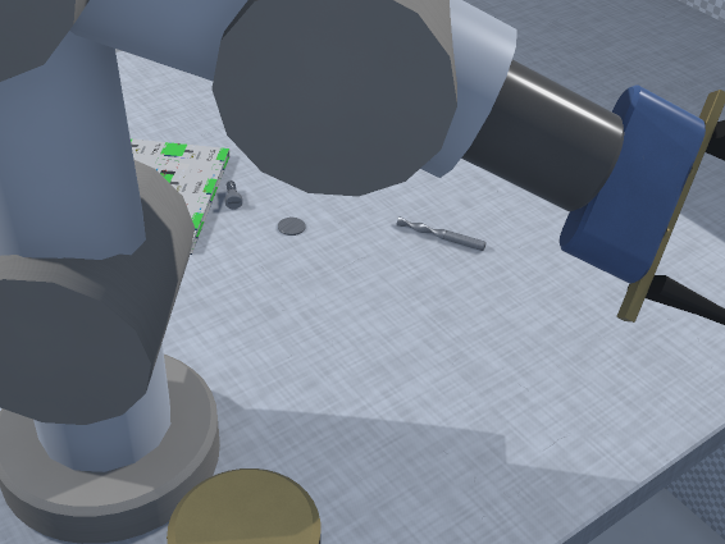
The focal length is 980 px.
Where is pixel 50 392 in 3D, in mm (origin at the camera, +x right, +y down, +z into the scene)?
(-163, 63, 521)

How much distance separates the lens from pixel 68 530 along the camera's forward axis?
1.905 feet

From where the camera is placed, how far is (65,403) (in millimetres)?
526

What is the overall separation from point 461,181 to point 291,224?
0.17 meters

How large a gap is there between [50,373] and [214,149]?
1.398ft

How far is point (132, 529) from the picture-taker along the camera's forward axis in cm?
58.7

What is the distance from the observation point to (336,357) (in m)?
0.72

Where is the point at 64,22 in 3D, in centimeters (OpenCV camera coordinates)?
(-11.5, -9.6, 38.1)

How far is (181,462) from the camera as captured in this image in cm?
59.7

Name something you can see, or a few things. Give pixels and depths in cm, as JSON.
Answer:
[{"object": "coin", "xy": [291, 225], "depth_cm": 83.3}]

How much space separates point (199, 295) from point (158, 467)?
19.8 cm

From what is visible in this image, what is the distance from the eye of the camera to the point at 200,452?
60.5cm

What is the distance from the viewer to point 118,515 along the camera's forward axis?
1.884ft

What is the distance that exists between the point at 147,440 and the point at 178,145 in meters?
0.38

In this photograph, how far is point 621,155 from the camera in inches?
18.67
